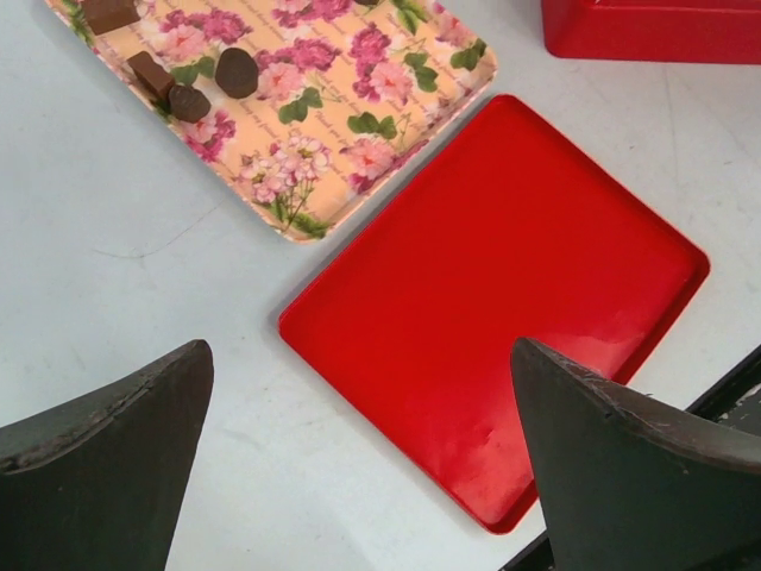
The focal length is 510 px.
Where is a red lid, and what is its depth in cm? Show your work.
Position in the image: (504, 299)
Edge pixels: (384, 435), (618, 183)
Size in pixels = sqrt((618 - 384)^2 + (435 - 183)^2) = 344 px
Real size: about 25.0 cm
Depth = focal length * real size / size in pixels = 510 * 25.0 / 344 = 37.1 cm
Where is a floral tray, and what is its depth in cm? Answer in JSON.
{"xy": [338, 73], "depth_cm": 38.6}
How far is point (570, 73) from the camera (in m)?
0.40
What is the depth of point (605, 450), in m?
0.09
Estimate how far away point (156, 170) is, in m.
0.37
